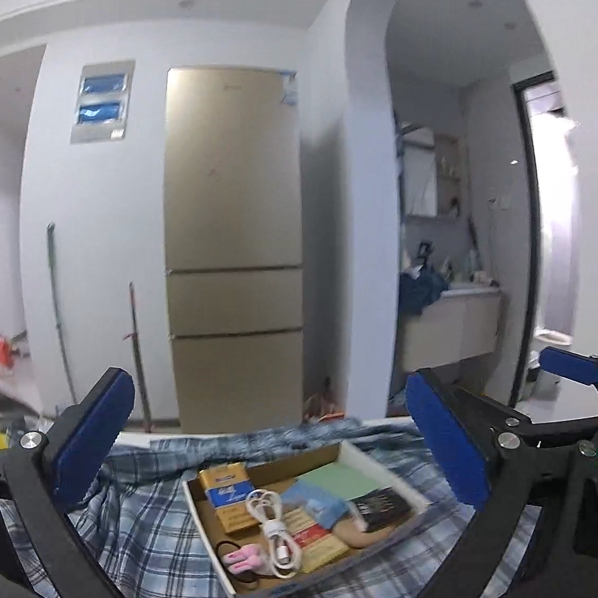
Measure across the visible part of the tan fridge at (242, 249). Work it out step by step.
True span ≈ 51.2 cm
Edge pixels: (165, 251), (301, 249)
Span in the image = √((301 − 165)² + (251 − 249)²) = 136 px
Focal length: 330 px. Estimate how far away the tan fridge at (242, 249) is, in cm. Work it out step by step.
Distance = focal length × true span / span in the image = 330 × 51.2 / 136 = 124.2 cm
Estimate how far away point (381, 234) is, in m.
1.396
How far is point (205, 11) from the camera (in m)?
1.441
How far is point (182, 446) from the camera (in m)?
0.454
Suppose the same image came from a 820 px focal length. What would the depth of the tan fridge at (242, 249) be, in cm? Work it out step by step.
Distance = focal length × true span / span in the image = 820 × 51.2 / 136 = 308.7 cm
